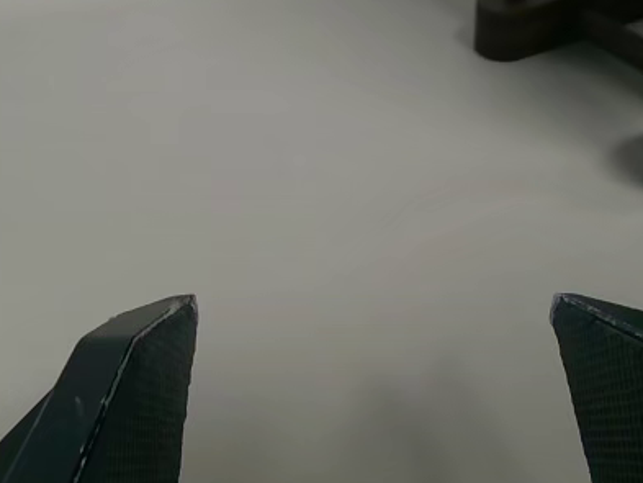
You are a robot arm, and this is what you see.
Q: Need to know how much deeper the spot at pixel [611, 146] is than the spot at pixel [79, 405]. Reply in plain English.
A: Roughly 12.5 cm.
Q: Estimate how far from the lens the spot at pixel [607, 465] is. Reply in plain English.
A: Estimated at 8.4 cm.
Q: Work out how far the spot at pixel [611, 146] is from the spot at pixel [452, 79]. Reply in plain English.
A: About 6.1 cm.
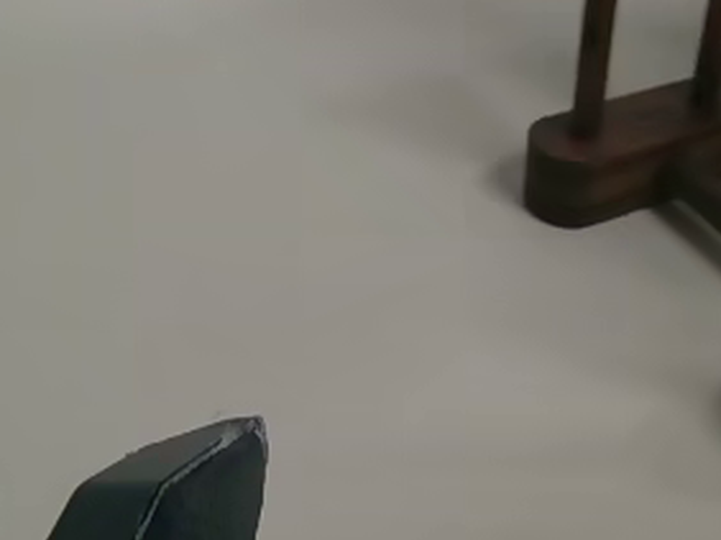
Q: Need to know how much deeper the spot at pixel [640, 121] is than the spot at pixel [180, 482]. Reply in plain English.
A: Roughly 16.2 cm.
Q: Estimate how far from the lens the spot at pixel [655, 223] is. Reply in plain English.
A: Estimated at 23.8 cm.
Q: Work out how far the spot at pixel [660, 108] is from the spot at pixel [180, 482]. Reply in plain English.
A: About 19.8 cm.
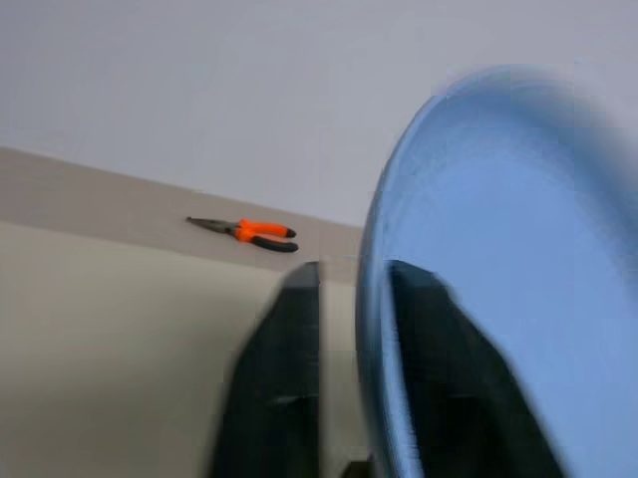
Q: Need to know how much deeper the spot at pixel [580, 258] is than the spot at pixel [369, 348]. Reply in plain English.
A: Roughly 9.2 cm.
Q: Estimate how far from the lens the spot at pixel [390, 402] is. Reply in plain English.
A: Estimated at 7.6 cm.
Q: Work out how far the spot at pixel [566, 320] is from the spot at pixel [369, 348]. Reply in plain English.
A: About 12.3 cm.
